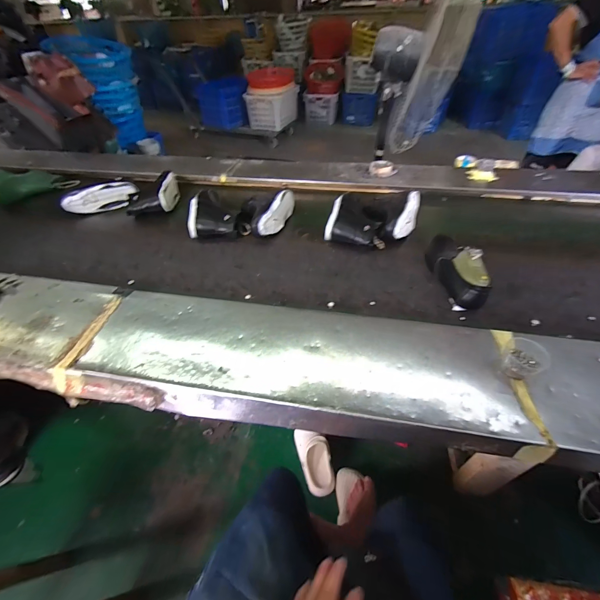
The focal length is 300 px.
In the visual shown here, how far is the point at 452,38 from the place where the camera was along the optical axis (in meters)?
0.93

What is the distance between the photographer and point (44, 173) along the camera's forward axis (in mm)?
1125

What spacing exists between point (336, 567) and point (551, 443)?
0.37 meters

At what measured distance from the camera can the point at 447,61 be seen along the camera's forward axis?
974 millimetres

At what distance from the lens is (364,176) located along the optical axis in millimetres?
1173

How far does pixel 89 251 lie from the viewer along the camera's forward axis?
0.91m

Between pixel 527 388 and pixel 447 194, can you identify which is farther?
pixel 447 194

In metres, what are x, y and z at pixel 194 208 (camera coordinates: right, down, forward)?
(-0.326, -0.285, 0.919)

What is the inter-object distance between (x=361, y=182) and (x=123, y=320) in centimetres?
95.7

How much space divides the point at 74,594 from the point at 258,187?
1.42 meters

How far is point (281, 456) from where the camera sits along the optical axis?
1093 millimetres

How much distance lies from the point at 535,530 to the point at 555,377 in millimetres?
721

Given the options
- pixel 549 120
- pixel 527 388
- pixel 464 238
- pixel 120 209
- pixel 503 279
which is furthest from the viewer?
pixel 549 120

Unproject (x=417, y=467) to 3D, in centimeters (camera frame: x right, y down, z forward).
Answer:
(43.5, 62.2, 111.3)

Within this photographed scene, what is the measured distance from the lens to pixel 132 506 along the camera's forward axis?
103.5cm

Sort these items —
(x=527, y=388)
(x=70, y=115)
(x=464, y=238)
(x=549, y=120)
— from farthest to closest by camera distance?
(x=549, y=120) → (x=70, y=115) → (x=464, y=238) → (x=527, y=388)

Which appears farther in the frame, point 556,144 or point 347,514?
point 556,144

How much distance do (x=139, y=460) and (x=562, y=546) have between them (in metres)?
1.36

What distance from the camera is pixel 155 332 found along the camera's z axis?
2.045ft

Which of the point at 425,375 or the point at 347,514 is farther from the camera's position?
the point at 347,514

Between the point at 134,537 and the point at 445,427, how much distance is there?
0.99m

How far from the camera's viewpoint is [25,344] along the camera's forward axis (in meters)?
0.59

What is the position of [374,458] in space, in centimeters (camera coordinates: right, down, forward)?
(27.8, 59.5, 112.0)
